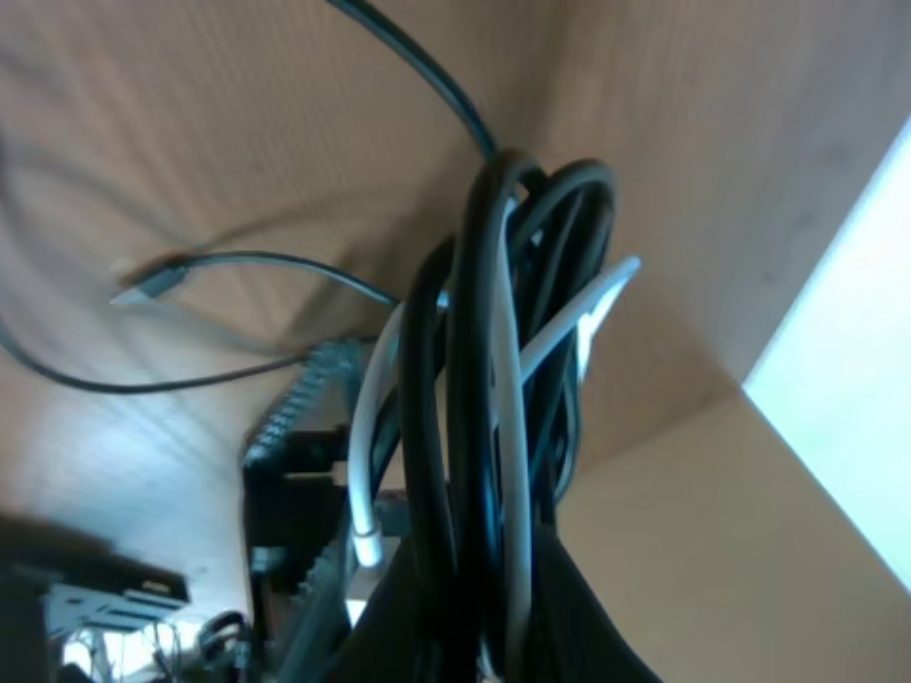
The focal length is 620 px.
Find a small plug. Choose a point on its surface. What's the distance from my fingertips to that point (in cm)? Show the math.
Where the fingertips would meet: pixel (473, 560), depth ≈ 9.5 cm
Small plug: pixel (156, 277), depth ≈ 28.3 cm
Forward = object depth - fingertip depth = 28.3 - 9.5 = 18.8 cm
Right of the fingertips ≈ -14.8 cm
Down from the fingertips ≈ -6.3 cm
Straight-line distance = √(forward² + right² + down²) = √(18.8² + (-14.8)² + (-6.3)²) = 24.7 cm
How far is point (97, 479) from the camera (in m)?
0.390
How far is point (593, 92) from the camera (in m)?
0.317
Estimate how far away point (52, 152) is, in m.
0.220
